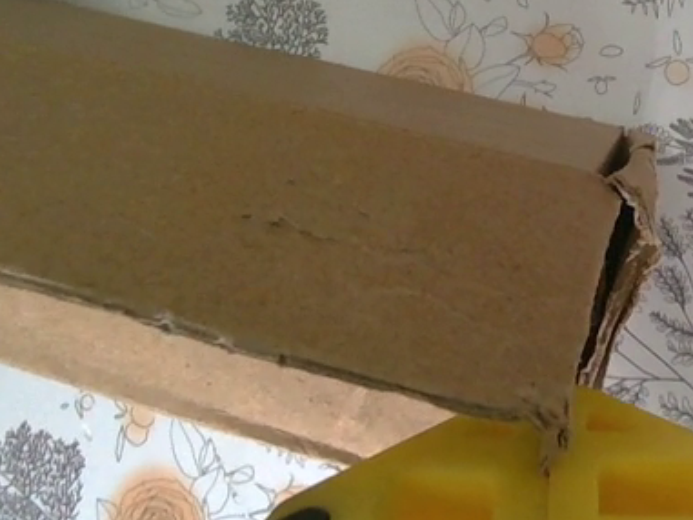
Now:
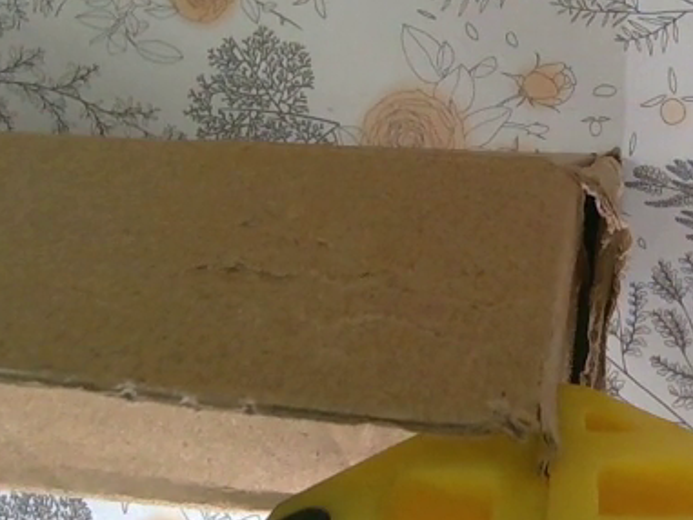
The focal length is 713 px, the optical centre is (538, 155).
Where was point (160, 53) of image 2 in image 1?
[180, 8]
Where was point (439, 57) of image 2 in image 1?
[451, 16]
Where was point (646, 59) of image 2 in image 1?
[652, 21]
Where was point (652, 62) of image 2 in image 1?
[657, 25]
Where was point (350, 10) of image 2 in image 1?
out of view
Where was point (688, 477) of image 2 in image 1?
on the gripper
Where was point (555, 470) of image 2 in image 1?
on the gripper
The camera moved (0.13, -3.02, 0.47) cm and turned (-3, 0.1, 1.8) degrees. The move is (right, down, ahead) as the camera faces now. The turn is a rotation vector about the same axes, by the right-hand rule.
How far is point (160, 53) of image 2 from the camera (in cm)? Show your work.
Same point in image 1: (180, 8)
Lens distortion: small
Corrected for the turn = (180, 8) rotated by (3, -0.1, -1.8) degrees = (169, -20)
Parallax in y = -20 − 53 = -73 px
Pixels from centre = -20 − 155 = -175 px
Depth = (focal length × move down − pixels from centre × move ahead) ÷ parallax = (713 × (-3.02) − (-175) × 0.47) ÷ (-73) = (-2153.26 − (-82.25)) ÷ (-73) = -2071.01 ÷ (-73) = 28.4 cm
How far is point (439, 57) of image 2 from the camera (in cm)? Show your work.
Same point in image 1: (451, 16)
Lens distortion: small
Corrected for the turn = (451, 16) rotated by (3, -0.1, -1.8) degrees = (444, -20)
Parallax in y = -20 − 57 = -77 px
Pixels from centre = -20 − 155 = -175 px
Depth = (focal length × move down − pixels from centre × move ahead) ÷ parallax = (713 × (-3.02) − (-175) × 0.47) ÷ (-77) = (-2153.26 − (-82.25)) ÷ (-77) = -2071.01 ÷ (-77) = 26.9 cm
